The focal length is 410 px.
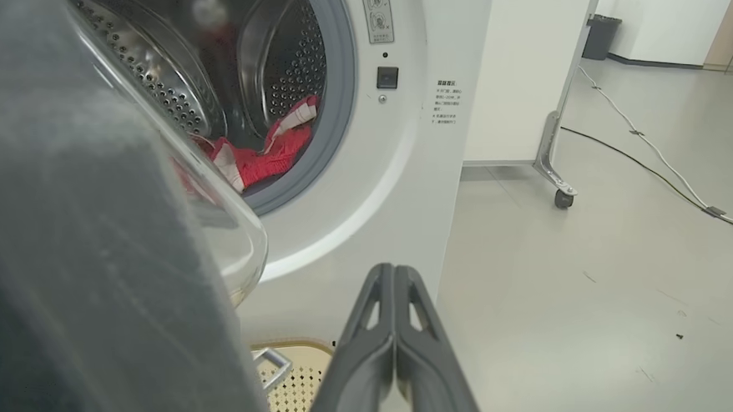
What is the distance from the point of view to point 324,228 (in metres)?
0.43

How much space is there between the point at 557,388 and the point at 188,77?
68.9cm

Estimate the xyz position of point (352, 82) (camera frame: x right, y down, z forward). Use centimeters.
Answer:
(-1.1, -10.7, 35.5)

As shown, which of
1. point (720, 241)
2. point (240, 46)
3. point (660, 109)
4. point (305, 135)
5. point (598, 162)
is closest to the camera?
point (305, 135)

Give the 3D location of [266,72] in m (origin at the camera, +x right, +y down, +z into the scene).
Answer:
(-0.147, -0.198, 0.622)

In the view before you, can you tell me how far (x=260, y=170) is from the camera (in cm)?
42.4

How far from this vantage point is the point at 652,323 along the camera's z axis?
0.69 m

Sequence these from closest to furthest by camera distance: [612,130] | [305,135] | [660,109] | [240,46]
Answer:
[305,135], [240,46], [612,130], [660,109]

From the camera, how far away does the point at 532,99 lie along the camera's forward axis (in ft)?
3.25

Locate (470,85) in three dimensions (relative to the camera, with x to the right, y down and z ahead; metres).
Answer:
(0.095, -0.110, 0.367)

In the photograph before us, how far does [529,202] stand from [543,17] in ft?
1.44

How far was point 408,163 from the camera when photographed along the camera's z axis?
15.75 inches

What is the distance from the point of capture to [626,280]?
2.562 feet

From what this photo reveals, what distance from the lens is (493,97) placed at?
972mm

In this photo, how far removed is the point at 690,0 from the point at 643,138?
1.54m

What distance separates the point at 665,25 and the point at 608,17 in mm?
340

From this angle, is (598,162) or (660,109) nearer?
(598,162)

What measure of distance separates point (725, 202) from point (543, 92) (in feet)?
2.15

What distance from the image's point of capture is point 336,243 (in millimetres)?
438

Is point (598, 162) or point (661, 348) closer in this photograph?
point (661, 348)

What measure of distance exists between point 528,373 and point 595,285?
0.28 metres

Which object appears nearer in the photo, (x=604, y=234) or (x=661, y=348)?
(x=661, y=348)

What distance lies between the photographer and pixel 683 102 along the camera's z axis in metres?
1.83
